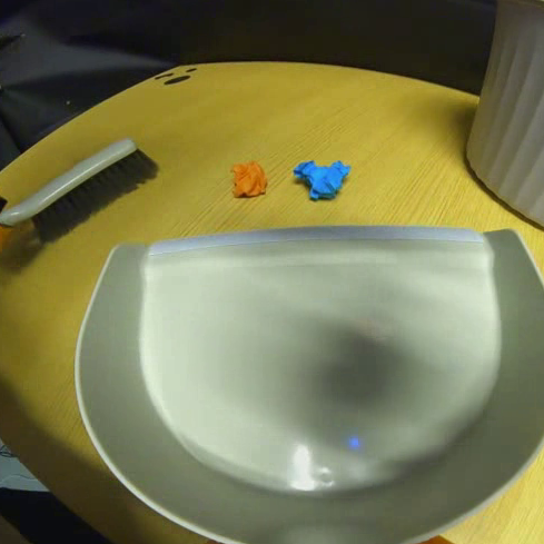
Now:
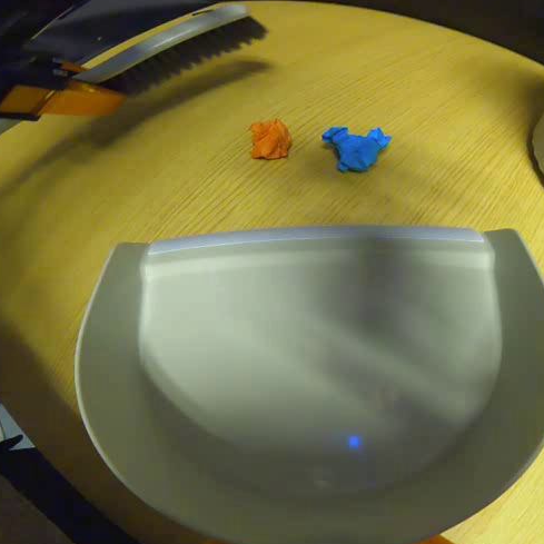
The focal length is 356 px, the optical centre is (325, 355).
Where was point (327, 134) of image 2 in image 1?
[297, 168]
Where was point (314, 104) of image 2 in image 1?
[279, 151]
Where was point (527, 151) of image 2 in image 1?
[465, 166]
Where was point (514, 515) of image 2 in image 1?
out of view
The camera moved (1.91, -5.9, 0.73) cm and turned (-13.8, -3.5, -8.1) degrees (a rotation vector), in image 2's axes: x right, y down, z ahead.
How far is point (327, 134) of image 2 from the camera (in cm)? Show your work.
Same point in image 1: (297, 168)
Lens distortion: too large to triangulate
Depth by eye ≈ 20.5 cm
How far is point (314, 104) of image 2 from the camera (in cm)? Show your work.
Same point in image 1: (279, 151)
Lens distortion: too large to triangulate
Depth by eye ≈ 23.5 cm
